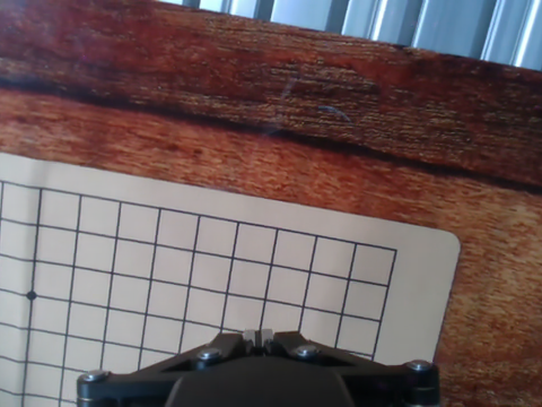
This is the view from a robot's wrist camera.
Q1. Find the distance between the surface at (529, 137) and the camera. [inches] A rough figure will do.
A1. roughly 11 in

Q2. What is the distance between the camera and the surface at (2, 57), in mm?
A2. roughly 291 mm

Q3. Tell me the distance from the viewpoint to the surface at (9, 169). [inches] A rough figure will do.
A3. roughly 12 in

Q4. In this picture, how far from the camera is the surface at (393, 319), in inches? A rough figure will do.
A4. roughly 12 in

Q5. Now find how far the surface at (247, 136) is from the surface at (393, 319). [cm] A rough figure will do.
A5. roughly 14 cm

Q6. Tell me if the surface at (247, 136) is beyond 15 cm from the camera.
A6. yes

